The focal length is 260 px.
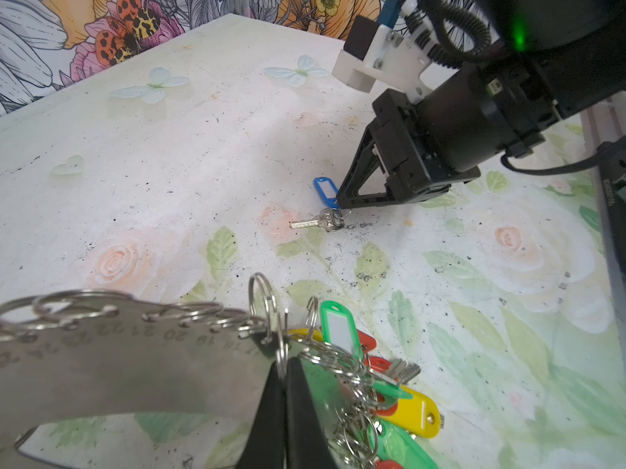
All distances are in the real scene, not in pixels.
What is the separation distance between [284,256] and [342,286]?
0.184 feet

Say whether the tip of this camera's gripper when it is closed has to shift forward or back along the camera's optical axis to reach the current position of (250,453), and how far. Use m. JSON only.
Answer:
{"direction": "back", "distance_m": 0.036}

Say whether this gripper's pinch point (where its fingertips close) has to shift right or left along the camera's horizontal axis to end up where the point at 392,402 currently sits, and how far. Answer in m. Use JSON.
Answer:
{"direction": "right", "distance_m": 0.057}

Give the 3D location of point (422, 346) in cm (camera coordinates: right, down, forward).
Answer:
(8.1, 7.8, 21.0)

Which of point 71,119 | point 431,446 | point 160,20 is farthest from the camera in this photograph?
point 160,20

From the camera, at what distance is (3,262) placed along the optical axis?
208mm

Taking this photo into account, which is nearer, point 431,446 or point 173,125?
point 431,446

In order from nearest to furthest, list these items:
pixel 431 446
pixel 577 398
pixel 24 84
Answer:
1. pixel 431 446
2. pixel 577 398
3. pixel 24 84

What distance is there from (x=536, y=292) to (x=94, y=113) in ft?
1.804

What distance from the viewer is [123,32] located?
0.451m

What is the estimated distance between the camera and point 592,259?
0.897 feet

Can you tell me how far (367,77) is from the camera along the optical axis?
22.4 centimetres

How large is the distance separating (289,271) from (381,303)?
0.081 metres

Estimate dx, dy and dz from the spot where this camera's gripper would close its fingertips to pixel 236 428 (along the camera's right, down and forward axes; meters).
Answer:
(-0.039, 0.067, 0.071)

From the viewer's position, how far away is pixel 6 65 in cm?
33.1

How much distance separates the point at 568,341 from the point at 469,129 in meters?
0.179

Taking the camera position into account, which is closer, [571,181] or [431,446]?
[431,446]

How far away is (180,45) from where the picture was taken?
0.483m

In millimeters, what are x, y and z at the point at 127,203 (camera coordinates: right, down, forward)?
(-195, -30, 258)

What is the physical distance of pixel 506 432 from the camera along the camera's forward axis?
0.611 ft

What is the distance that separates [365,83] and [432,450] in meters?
0.253

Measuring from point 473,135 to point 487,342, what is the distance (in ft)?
0.479

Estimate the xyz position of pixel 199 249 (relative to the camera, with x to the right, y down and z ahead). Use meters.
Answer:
(-0.106, 0.013, 0.236)

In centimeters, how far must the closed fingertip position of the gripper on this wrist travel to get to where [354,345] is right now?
9.1

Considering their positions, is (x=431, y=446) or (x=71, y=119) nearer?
(x=431, y=446)

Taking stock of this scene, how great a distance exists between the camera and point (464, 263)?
25.7 cm

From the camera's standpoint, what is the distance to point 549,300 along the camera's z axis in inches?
9.63
